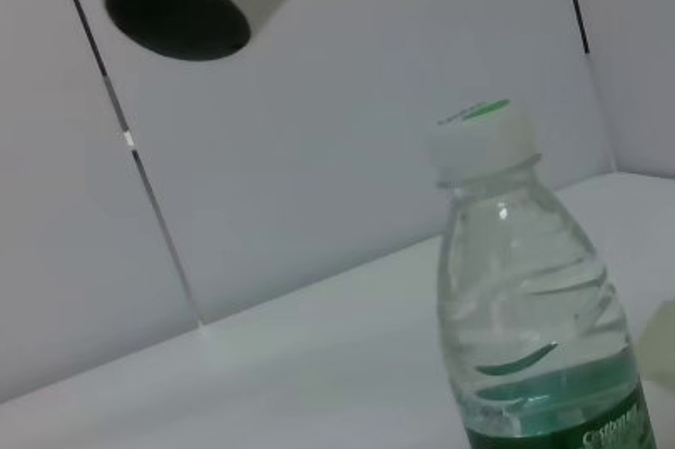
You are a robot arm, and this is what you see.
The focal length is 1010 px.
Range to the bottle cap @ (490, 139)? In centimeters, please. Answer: The depth is 29.2 cm.
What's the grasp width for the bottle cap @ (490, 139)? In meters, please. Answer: Maybe 0.020 m.
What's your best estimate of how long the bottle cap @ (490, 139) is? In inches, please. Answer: Looks like 1.2 in.
